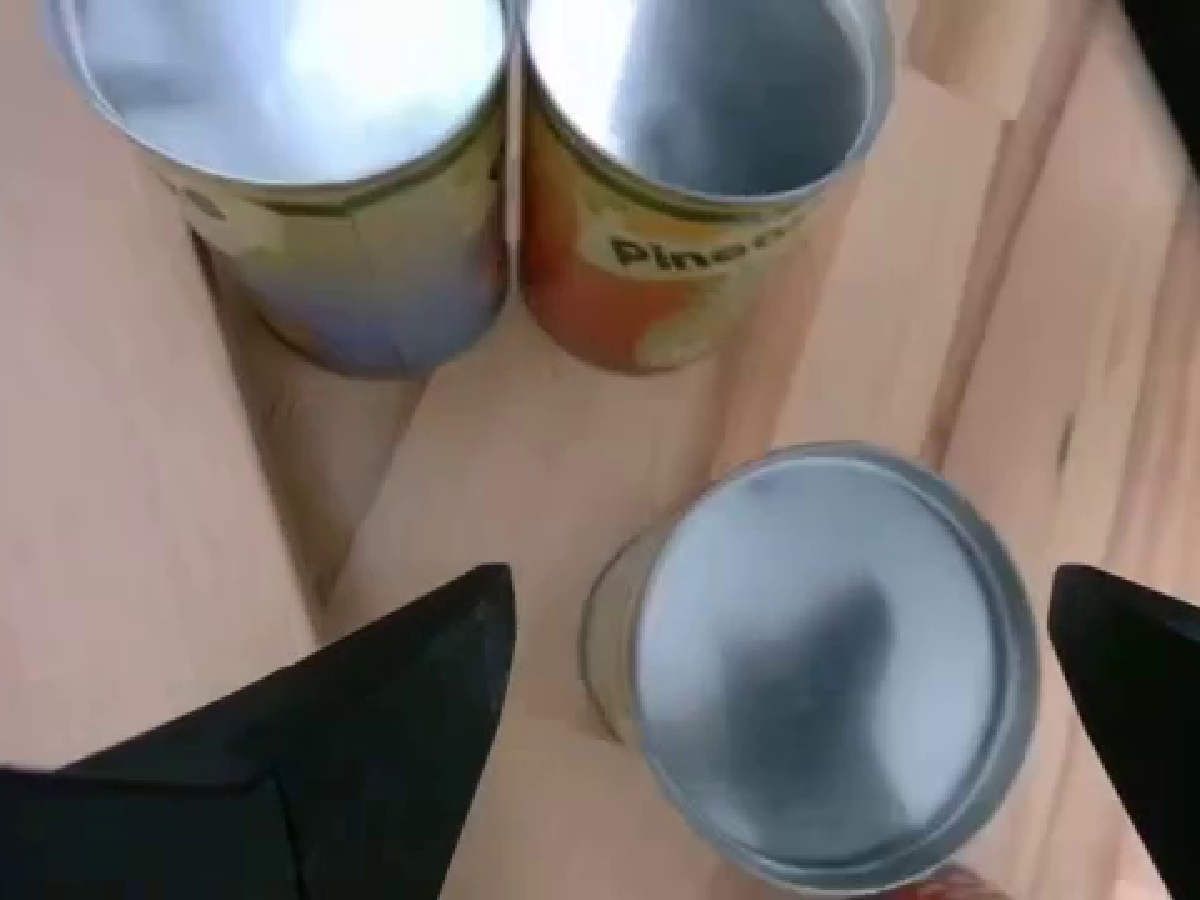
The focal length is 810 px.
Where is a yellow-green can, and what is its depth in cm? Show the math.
Pixel: (828, 663)
Endpoints: (695, 500), (974, 837)
Size in the image = sqrt((974 - 695)**2 + (837 - 500)**2) = 438 px
Actual size ~ 6.5 cm
Depth = focal length * actual size / size in the image = 810 * 6.5 / 438 = 12.0 cm
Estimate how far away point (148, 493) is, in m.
0.15
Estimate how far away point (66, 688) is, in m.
0.14
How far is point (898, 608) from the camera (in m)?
0.13
